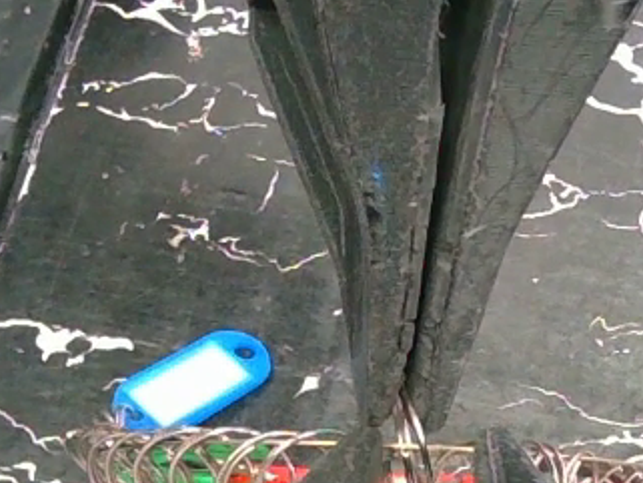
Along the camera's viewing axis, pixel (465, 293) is 5.1 in out.
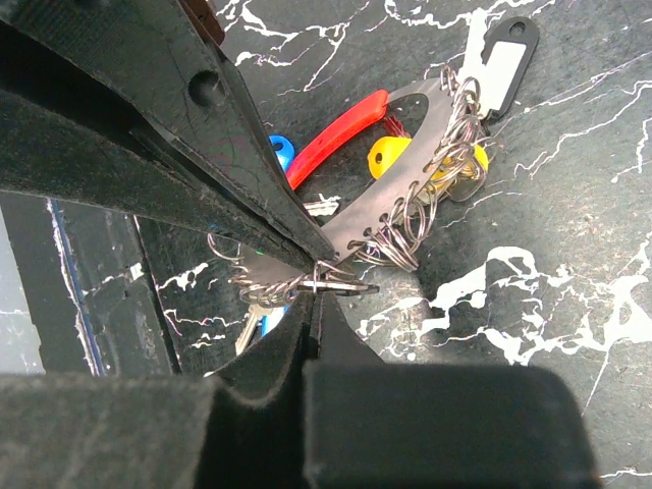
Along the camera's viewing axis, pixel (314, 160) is 9.2 in out.
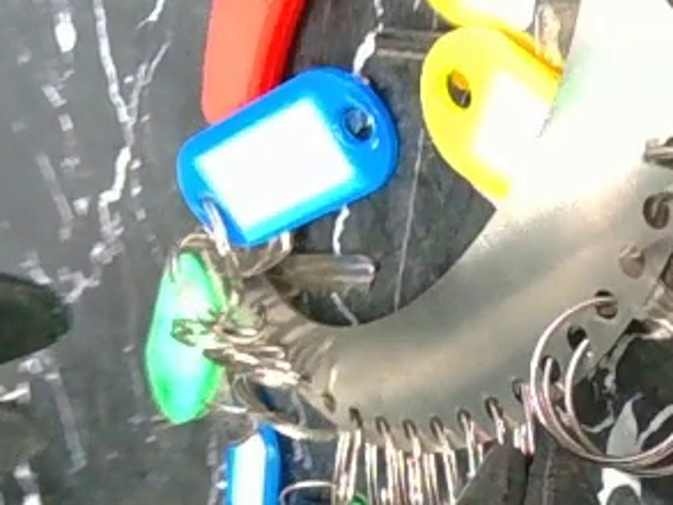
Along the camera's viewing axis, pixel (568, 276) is 5.3 in out.
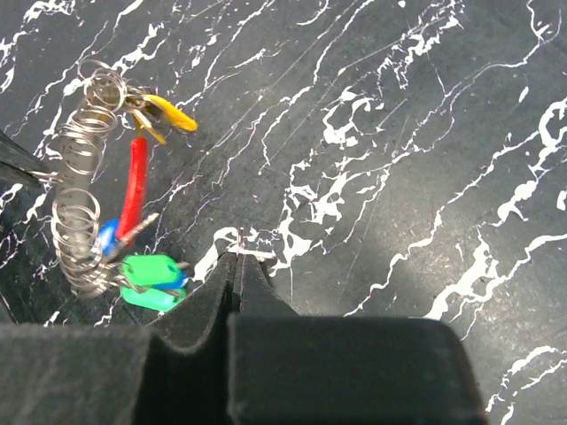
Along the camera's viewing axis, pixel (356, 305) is 10.2 in out.
